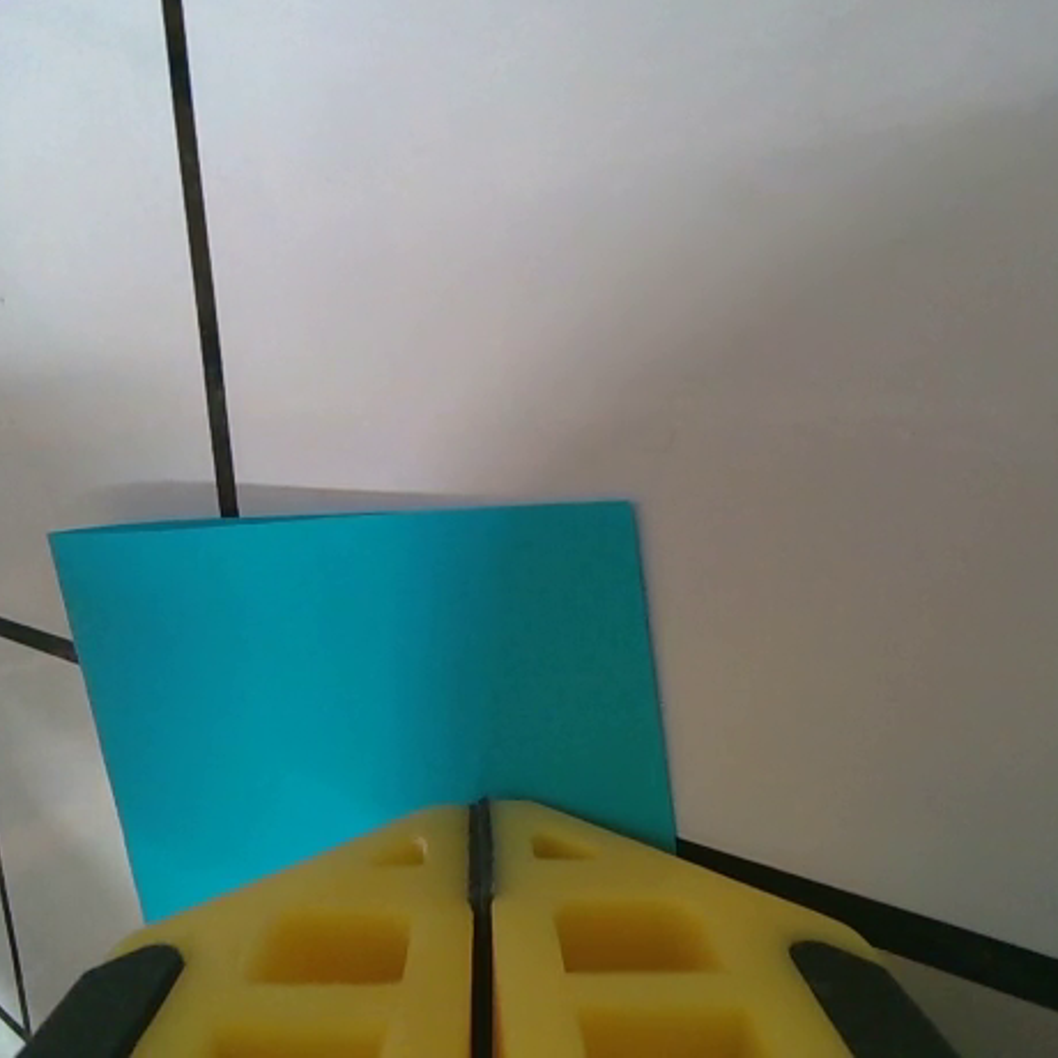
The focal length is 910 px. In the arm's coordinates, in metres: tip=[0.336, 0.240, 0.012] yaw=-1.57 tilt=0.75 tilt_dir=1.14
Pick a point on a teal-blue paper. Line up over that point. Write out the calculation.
Teal-blue paper: pixel (304, 679)
Going straight down, the gripper lands at: (497, 842)
Offset right in the image ~ -0.025 m
Offset up in the image ~ 0.013 m
Image right, in the arm's axes = (cos(yaw), sin(yaw)) = (cos(-1.57), sin(-1.57)) = (0.001, -1.000)
Image up, in the arm's axes = (-sin(yaw), cos(yaw)) = (1.000, 0.001)
Move = offset right * image right + offset up * image up = -0.025 * (0.001, -1.000) + 0.013 * (1.000, 0.001) = (0.013, 0.025) m
Target = tip + move = (0.336, 0.240) + (0.013, 0.025) = (0.349, 0.265) m
Length of the move = sqrt(0.013**2 + 0.025**2) = 0.028 m
Already lined up (within 0.02 m)? 0.028 >= 0.02, so no
